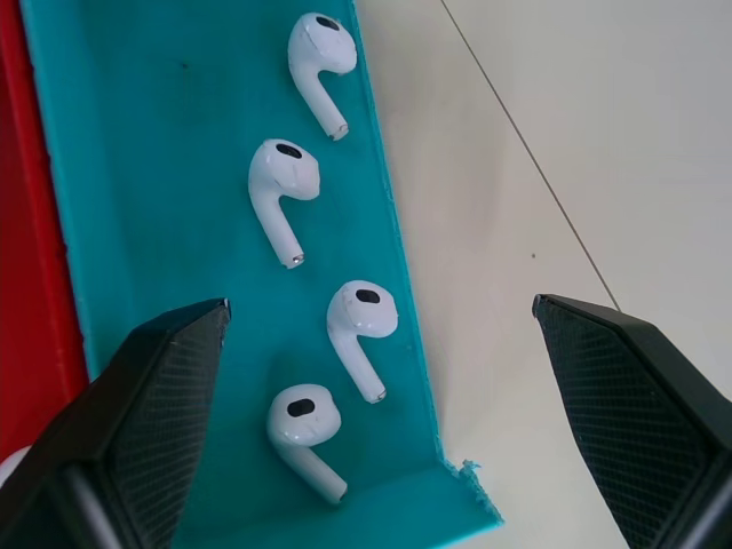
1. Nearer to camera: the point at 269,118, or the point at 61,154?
point at 61,154
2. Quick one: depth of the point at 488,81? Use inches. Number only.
7.8
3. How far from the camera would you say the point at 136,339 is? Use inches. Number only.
2.9
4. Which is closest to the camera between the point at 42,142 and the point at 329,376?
point at 42,142
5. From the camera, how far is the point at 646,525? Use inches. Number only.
2.6
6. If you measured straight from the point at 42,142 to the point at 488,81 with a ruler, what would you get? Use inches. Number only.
6.8
